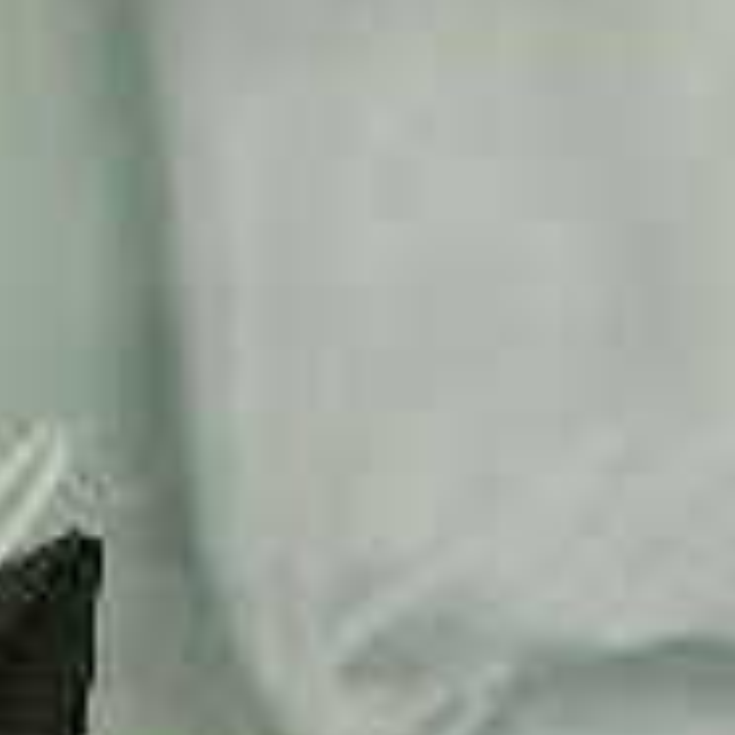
| the surface at <493, 391> z distance from camera | 24.7 cm |
| the surface at <731, 59> depth estimate | 22.1 cm |
| closer to viewer the surface at <11, 367> vs the surface at <138, 731> | the surface at <11, 367> |
| the surface at <580, 383> distance to camera | 25.0 cm |
| distance from the surface at <493, 391> to the surface at <304, 19> | 6.4 cm |
| the surface at <304, 19> camera range | 20.2 cm |
| measured depth of the surface at <478, 177> | 22.3 cm |
| dist the surface at <11, 367> to the surface at <138, 731> | 7.2 cm |
